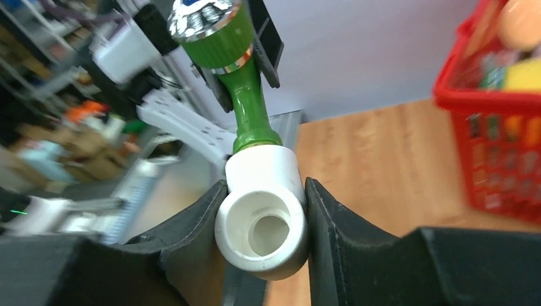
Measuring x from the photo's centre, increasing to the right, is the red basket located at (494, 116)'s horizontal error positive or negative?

positive

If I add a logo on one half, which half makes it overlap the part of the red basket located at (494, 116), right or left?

right

